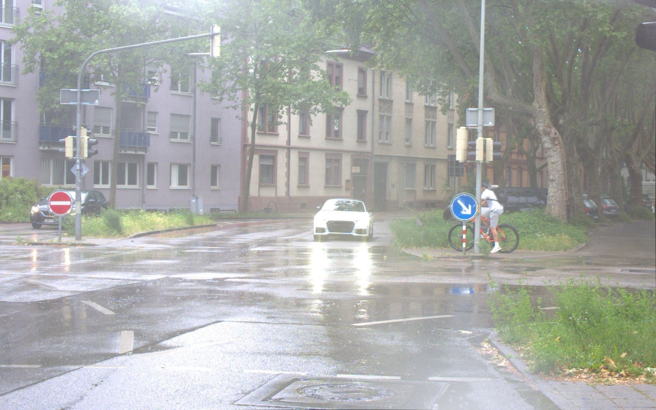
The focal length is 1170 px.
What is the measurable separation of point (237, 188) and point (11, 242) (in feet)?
139

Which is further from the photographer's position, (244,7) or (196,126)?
(196,126)

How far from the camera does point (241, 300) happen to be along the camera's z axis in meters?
14.4

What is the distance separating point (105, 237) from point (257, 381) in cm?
2496

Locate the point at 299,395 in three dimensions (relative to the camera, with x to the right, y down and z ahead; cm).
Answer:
(-19, 138, 833)

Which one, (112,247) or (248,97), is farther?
(248,97)

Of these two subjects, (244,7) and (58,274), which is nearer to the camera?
(58,274)

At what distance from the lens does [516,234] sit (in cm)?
3398

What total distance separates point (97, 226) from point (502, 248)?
12.4 meters

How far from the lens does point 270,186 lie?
74.5m

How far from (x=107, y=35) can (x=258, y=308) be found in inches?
1975

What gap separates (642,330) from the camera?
11.1m

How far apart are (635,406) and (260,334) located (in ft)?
14.5

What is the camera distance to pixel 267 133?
243 ft

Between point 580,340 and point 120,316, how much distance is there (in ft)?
68.3

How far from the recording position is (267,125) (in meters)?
67.3

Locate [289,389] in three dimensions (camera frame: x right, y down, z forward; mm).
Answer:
(-267, 1387, 8681)

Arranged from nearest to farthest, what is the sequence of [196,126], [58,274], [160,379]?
[160,379]
[58,274]
[196,126]

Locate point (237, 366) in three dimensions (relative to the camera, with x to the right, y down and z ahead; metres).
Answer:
(-0.72, 1.35, 9.62)

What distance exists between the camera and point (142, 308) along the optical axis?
30.2 metres

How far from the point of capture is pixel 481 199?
27.6 metres

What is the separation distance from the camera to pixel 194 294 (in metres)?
15.3

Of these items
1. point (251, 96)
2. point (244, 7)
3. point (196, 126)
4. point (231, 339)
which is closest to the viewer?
point (231, 339)
